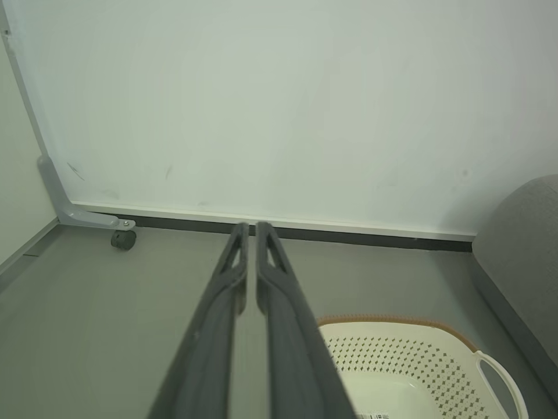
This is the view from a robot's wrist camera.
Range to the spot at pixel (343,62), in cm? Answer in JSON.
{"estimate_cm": 60.3}

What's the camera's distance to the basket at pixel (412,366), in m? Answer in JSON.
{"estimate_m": 0.521}

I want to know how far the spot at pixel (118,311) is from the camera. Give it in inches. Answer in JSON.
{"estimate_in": 22.4}

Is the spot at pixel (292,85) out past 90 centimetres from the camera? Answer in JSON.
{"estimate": false}

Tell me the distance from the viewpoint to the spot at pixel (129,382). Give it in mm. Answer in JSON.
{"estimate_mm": 458}

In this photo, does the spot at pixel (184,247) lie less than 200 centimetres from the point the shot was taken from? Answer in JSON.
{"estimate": true}

